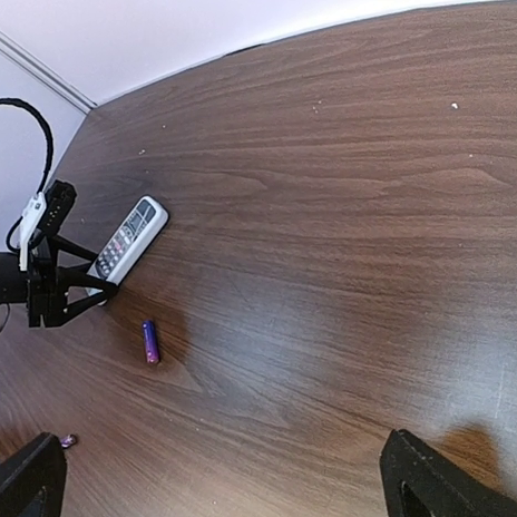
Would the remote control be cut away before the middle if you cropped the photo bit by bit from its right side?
No

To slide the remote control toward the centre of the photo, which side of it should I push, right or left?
Left

